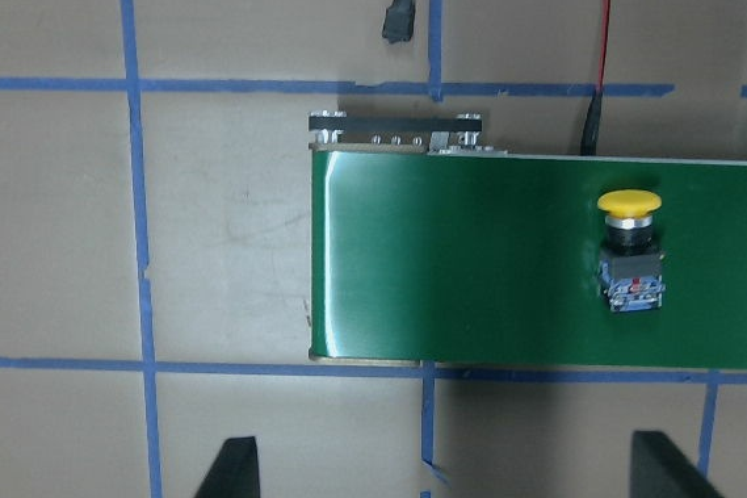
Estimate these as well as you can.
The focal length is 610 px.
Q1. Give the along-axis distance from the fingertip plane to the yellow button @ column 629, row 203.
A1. 0.26 meters.

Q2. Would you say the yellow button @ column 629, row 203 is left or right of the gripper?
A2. Confirmed: right.

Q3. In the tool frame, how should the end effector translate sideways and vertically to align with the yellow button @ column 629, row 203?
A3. You'd move 0.14 meters right and 0.05 meters up.

